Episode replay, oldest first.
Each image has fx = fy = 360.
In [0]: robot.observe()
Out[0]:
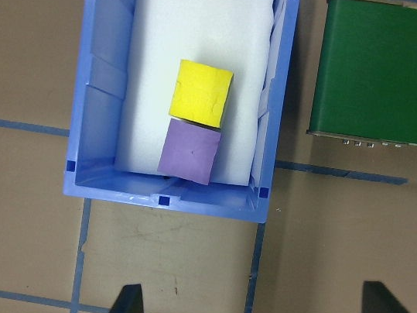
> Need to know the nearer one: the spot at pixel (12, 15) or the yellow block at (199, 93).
Comparing the spot at pixel (12, 15) with the yellow block at (199, 93), the nearer to the camera is the yellow block at (199, 93).
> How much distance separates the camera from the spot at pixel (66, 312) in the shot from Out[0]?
The camera is separated from the spot at pixel (66, 312) in the shot from Out[0] by 50.7 cm.
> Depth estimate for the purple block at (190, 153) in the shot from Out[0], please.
The distance between the lens and the purple block at (190, 153) in the shot from Out[0] is 39.6 cm.
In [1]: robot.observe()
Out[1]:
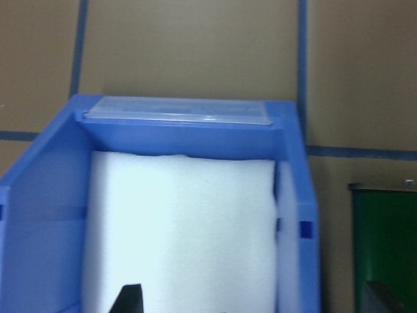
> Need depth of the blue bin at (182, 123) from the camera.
The depth of the blue bin at (182, 123) is 29.9 cm.
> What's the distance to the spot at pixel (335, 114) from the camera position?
Measured from the camera, the spot at pixel (335, 114) is 35.4 cm away.
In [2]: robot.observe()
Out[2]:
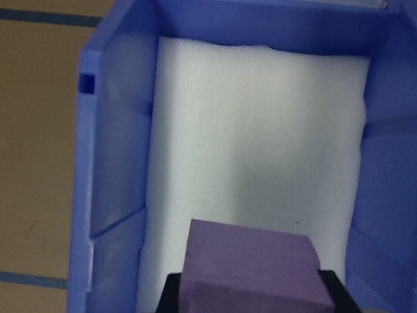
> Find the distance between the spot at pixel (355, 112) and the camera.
The spot at pixel (355, 112) appears at a camera distance of 28.4 cm.
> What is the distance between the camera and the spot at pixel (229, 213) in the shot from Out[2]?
From the lens, the spot at pixel (229, 213) in the shot from Out[2] is about 29.4 cm away.
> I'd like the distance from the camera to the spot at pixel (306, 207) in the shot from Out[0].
The camera depth at the spot at pixel (306, 207) in the shot from Out[0] is 47.5 cm.
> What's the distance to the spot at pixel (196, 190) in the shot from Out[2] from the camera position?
From where the picture was taken, the spot at pixel (196, 190) in the shot from Out[2] is about 29.6 cm away.
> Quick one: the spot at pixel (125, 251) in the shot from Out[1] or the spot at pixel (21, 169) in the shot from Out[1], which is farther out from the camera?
Of the spot at pixel (21, 169) in the shot from Out[1] and the spot at pixel (125, 251) in the shot from Out[1], the camera is farther from the spot at pixel (125, 251) in the shot from Out[1].
